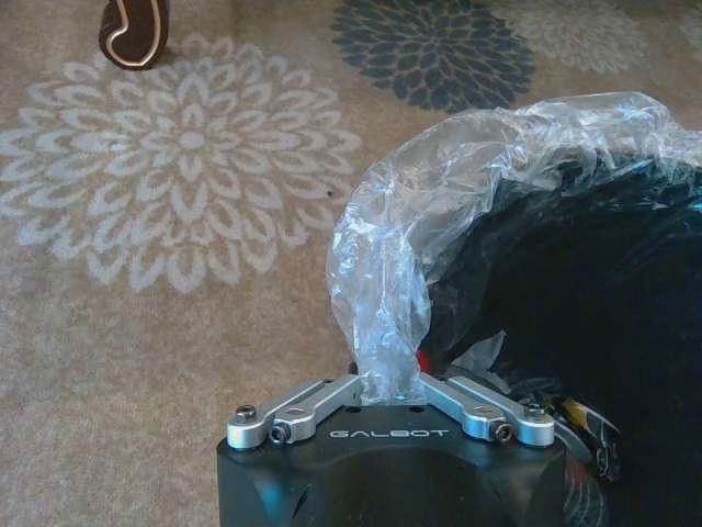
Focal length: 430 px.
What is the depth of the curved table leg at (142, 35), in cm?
55.6
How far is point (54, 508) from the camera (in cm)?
36.1
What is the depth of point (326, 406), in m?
0.14
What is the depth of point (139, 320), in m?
0.45
